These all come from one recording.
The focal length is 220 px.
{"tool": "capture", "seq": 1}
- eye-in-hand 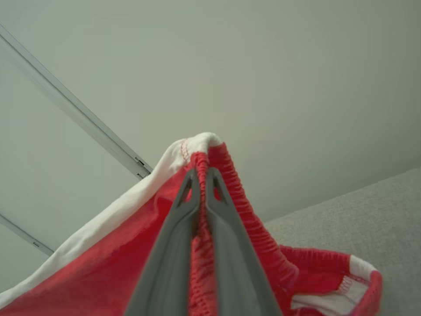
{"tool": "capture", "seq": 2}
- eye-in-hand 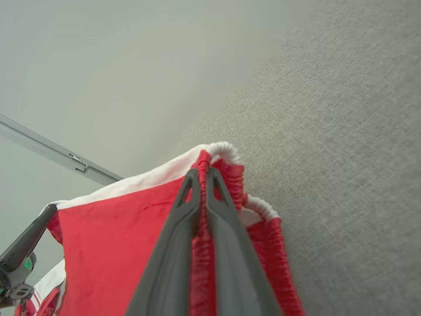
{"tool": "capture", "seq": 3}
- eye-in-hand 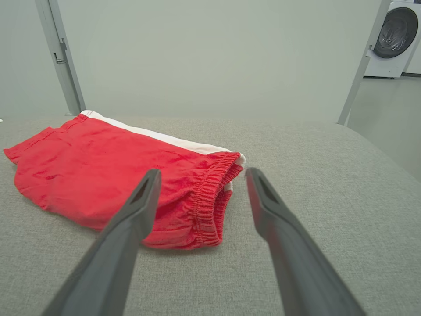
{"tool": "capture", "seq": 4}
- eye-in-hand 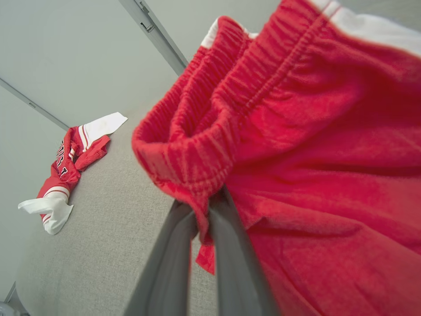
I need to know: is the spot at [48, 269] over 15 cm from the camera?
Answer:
Yes.
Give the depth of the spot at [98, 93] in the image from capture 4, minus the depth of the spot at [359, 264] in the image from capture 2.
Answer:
81.6 cm.
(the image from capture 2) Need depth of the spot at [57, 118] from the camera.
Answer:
Around 59.4 cm.
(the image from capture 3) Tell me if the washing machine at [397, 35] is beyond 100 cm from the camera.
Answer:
Yes.
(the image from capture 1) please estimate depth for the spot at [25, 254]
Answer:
Around 103.8 cm.
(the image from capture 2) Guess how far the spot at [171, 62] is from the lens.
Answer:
Around 56.3 cm.
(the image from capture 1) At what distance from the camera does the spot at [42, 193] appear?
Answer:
Around 74.7 cm.
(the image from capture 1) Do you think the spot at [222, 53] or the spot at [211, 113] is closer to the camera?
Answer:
The spot at [222, 53].
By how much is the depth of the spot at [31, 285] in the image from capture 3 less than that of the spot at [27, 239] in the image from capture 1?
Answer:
79.1 cm.
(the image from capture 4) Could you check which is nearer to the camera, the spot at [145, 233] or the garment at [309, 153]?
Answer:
The garment at [309, 153].
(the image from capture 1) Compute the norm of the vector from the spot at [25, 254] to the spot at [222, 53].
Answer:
Around 137.1 cm.
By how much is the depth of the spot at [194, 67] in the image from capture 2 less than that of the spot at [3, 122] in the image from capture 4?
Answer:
49.9 cm.
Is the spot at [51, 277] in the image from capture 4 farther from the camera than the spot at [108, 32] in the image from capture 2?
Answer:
No.
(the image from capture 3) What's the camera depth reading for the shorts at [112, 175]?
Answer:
Around 24.3 cm.
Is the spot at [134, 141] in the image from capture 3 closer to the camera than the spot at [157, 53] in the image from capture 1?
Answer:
Yes.
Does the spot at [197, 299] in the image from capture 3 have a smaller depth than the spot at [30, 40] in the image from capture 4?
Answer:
Yes.
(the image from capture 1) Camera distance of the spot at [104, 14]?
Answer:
Around 37.7 cm.
